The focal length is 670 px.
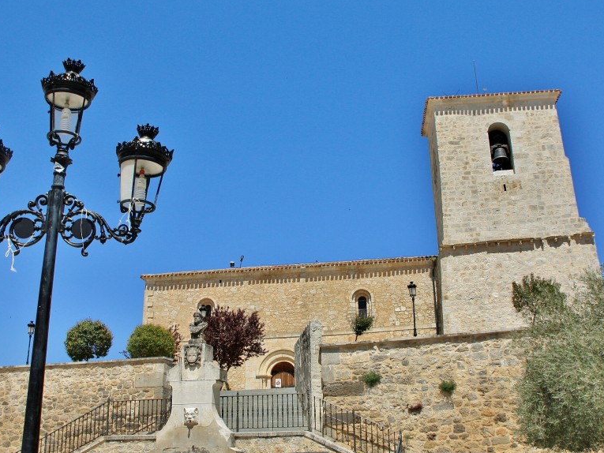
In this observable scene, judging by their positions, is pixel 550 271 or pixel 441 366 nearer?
pixel 441 366

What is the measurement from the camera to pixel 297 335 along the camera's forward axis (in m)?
28.5

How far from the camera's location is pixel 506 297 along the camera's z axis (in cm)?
2341

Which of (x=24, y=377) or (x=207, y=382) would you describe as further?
(x=24, y=377)

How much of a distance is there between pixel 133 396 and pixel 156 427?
197 cm

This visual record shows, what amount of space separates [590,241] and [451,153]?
6.10 metres

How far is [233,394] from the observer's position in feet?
57.0

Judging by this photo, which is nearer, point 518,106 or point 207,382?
point 207,382

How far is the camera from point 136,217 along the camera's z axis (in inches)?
274

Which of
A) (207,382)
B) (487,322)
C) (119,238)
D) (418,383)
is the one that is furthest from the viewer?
(487,322)

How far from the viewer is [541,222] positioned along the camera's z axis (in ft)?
79.8

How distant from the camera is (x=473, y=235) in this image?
2463 centimetres

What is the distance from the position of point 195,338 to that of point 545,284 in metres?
14.3

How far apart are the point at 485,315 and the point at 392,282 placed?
6052mm

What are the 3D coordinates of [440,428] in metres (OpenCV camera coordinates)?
(3.33, 4.88, 16.13)

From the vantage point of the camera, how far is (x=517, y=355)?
15.0m

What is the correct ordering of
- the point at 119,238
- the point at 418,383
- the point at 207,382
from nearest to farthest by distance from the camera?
the point at 119,238, the point at 207,382, the point at 418,383

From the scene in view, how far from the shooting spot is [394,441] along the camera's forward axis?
16020mm

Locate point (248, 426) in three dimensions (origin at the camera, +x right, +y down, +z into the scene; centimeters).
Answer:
(-129, 481, 1618)

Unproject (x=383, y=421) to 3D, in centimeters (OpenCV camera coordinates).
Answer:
(200, 477, 1643)

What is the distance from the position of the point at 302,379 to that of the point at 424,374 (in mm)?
3471

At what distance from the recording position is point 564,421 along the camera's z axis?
38.1ft

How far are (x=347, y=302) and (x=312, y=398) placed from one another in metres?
12.6
